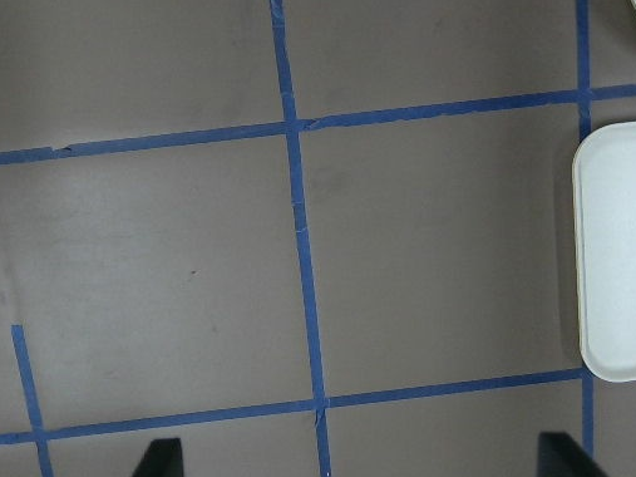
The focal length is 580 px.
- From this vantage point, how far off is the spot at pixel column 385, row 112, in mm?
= 468
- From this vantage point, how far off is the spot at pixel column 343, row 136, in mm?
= 470
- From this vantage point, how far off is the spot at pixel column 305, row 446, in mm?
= 522
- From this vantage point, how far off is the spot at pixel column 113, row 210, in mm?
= 474
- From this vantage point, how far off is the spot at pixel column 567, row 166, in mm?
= 483
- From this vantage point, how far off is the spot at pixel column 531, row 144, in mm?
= 478
